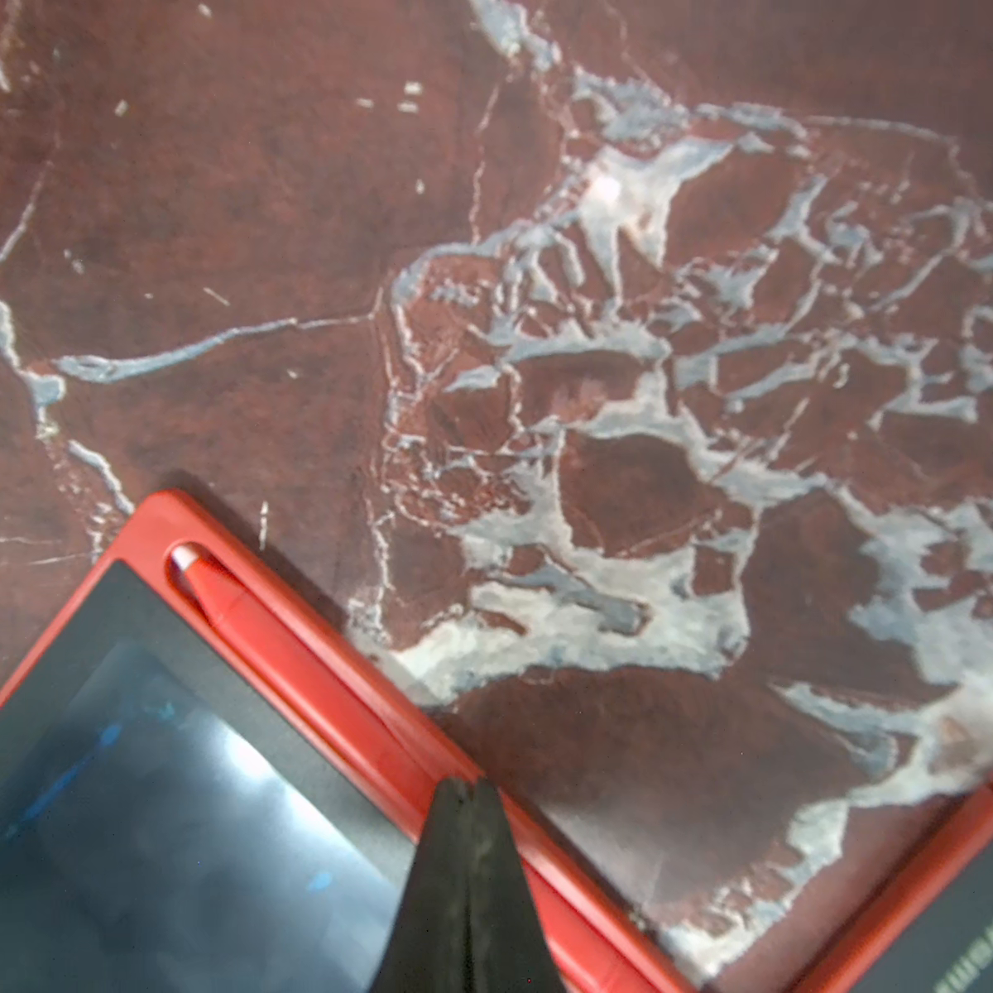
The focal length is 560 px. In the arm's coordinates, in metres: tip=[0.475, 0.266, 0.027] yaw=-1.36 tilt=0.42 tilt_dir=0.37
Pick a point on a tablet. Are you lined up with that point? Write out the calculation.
Tablet: pixel (163, 825)
Going straight down, the gripper lands at: (468, 778)
Error right in the picture ~ -0.059 m
Error up in the picture ~ -0.011 m
Picture right, in the arm's axes = (cos(yaw), sin(yaw)) = (cos(-1.36), sin(-1.36)) = (0.209, -0.978)
Picture up, in the arm's axes = (-sin(yaw), cos(yaw)) = (0.978, 0.209)
Move = error right * picture right + error up * picture up = -0.059 * (0.209, -0.978) + (-0.011) * (0.978, 0.209) = (-0.023, 0.055) m
Target = tip + move = (0.475, 0.266) + (-0.023, 0.055) = (0.452, 0.321) m
Length of the move = sqrt((-0.023)**2 + 0.055**2) = 0.060 m
Lined up (within 0.02 m)? 0.060 >= 0.02, so no
